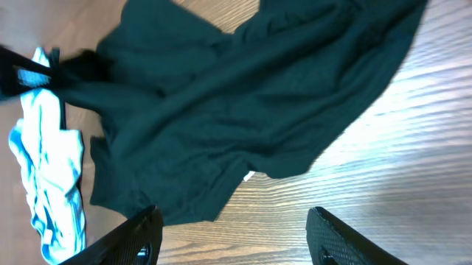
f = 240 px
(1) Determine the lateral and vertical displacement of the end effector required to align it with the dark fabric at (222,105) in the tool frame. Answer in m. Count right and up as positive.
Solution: -0.017, -0.032
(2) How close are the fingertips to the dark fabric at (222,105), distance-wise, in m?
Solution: 0.243
